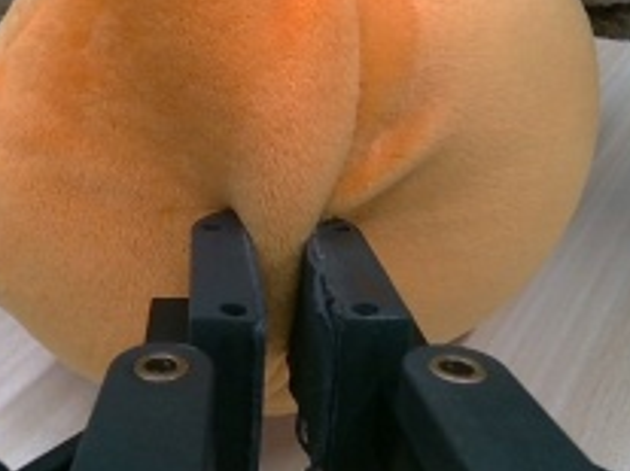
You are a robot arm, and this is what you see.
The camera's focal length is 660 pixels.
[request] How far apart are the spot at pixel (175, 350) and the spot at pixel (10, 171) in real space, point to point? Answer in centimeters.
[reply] approx 5.2 cm
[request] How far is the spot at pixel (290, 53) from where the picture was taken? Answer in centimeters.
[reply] Looks like 9.2 cm.
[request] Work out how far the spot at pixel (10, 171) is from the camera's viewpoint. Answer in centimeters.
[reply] 10.1 cm, roughly.
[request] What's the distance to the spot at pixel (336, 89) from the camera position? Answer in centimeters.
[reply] The depth is 9.4 cm.
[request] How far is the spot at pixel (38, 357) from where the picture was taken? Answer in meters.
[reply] I'd estimate 0.172 m.
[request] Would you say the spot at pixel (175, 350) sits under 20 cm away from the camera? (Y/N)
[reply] Y
